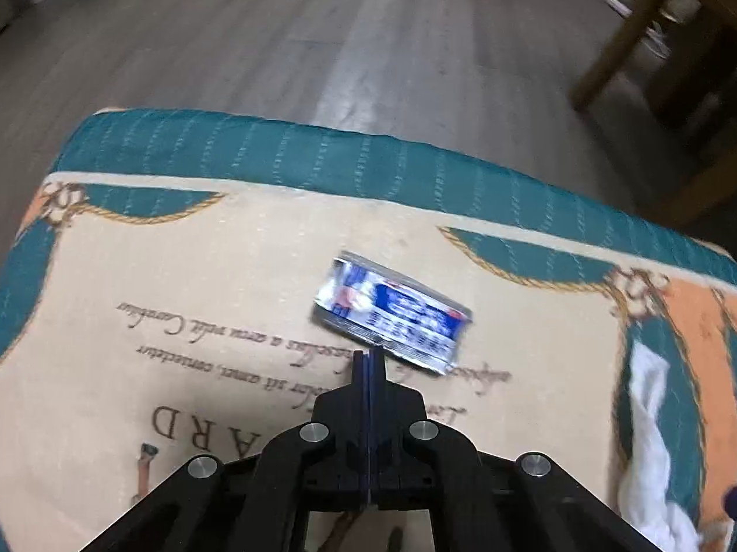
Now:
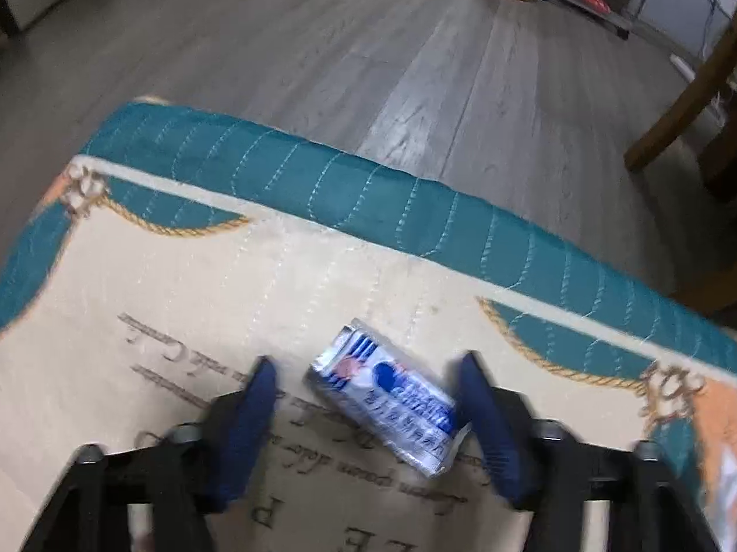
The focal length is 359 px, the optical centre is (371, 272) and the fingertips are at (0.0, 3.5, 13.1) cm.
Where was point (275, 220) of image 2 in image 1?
[247, 191]
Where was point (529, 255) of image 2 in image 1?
[478, 185]
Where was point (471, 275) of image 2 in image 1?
[429, 209]
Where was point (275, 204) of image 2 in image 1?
[244, 177]
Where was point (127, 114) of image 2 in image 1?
[91, 126]
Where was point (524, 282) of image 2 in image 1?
[478, 208]
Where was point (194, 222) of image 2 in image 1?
[173, 208]
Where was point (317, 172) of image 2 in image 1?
[277, 144]
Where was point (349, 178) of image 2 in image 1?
[307, 143]
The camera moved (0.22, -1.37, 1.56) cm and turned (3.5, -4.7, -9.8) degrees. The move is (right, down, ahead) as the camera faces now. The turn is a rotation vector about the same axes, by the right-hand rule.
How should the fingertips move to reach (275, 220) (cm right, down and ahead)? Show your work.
Same point in image 1: (247, 191)
Lens distortion: too large to triangulate
Depth by eye: about 14.1 cm
Right of the camera = (x - centre x) * depth / focal length = (275 - 371) * 14.1 / 359 = -3.8 cm
Down from the camera = (y - centre y) * depth / focal length = (220 - 272) * 14.1 / 359 = -2.0 cm
Offset = (right, down, depth) - fingertips = (-3.8, -2.0, 14.1) - (0.0, 3.5, 13.1) = (-3.8, -5.5, 1.0) cm
Is that point where the fingertips would close? no
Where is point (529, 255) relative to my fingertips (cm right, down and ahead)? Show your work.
Same point in image 1: (478, 185)
Lens distortion: too large to triangulate
Depth by eye: about 14.0 cm
Right of the camera: about 6.6 cm
Down from the camera: about -0.7 cm
Offset = (right, down, depth) - fingertips = (6.6, -0.7, 14.0) - (0.0, 3.5, 13.1) = (6.6, -4.2, 0.9) cm
Is that point where the fingertips would close? no
